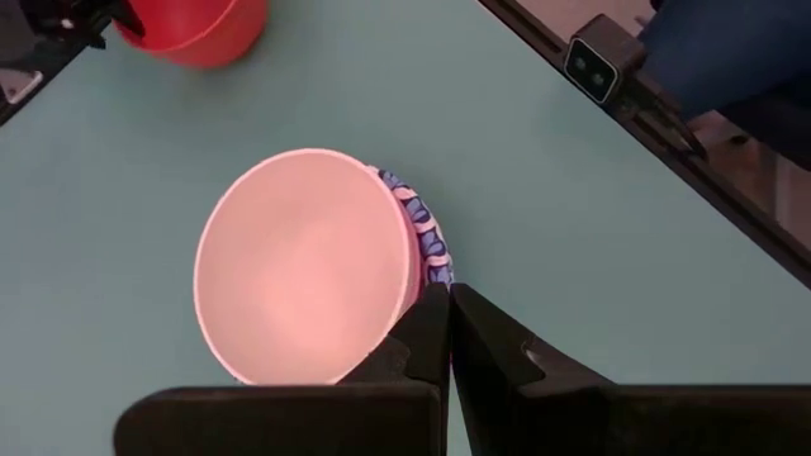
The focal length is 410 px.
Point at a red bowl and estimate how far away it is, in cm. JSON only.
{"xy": [216, 33], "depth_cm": 36.5}
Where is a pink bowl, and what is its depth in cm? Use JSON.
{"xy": [308, 278], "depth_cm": 33.5}
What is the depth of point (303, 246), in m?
0.325
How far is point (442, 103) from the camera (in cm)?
36.4
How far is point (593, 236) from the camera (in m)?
0.315
